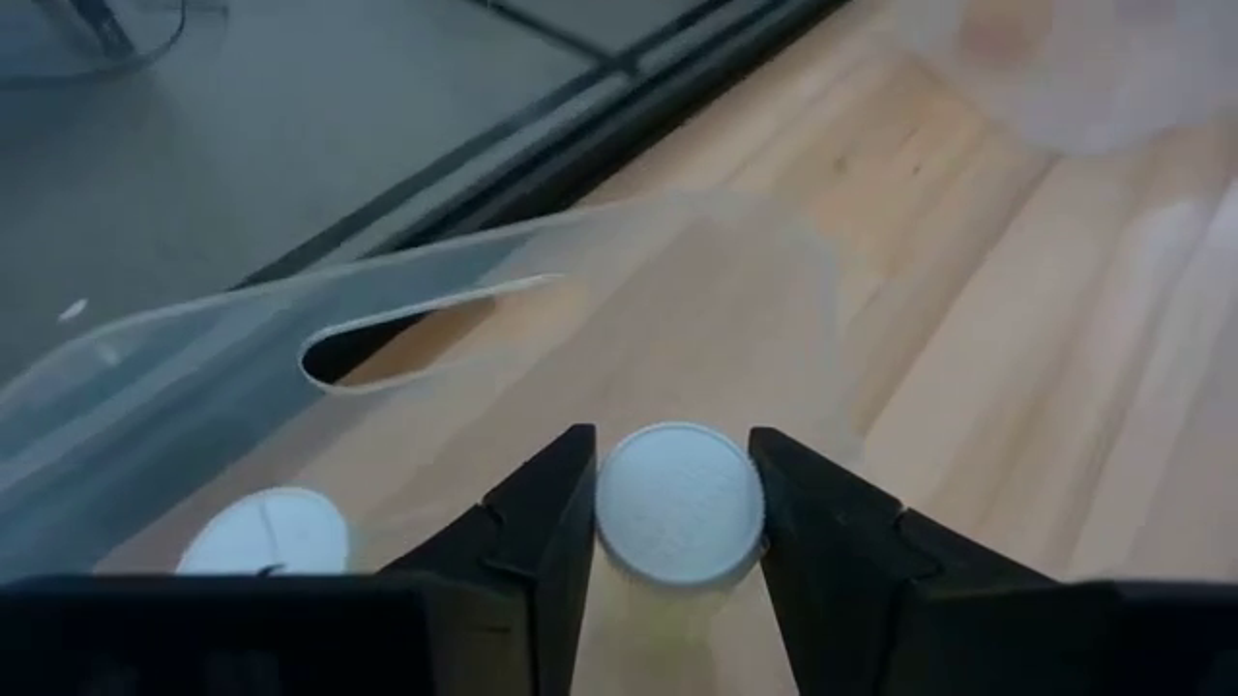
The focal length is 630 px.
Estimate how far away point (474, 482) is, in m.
0.173
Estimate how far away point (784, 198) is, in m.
0.243
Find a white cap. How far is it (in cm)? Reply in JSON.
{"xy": [681, 495], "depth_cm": 9.4}
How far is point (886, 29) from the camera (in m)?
0.316
